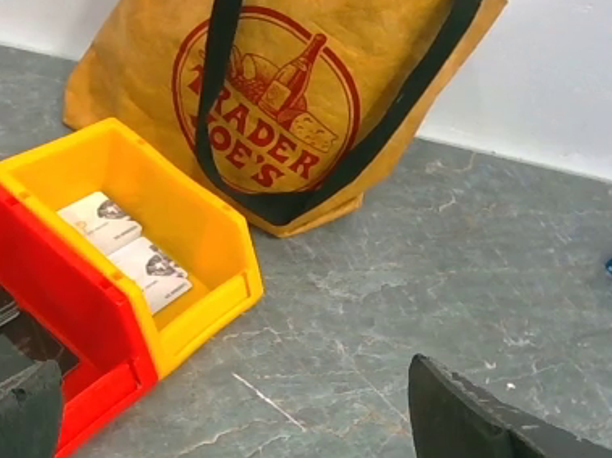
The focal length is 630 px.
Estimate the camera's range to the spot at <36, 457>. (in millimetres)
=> 120 mm
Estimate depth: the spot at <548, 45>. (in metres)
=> 0.783 m
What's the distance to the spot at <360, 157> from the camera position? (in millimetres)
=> 515 mm
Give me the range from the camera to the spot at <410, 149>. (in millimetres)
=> 777 mm
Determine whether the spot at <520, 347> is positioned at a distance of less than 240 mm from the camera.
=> No
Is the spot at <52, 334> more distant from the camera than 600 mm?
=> No
